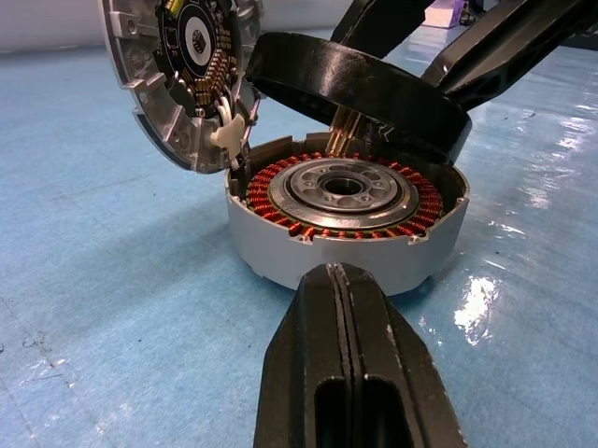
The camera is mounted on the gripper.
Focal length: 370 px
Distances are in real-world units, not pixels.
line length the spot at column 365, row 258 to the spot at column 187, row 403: 2.6 in
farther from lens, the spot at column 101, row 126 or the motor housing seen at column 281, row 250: the spot at column 101, row 126
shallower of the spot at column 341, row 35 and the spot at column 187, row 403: the spot at column 187, row 403
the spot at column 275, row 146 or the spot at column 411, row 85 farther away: the spot at column 275, row 146
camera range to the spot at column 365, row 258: 4.4 in
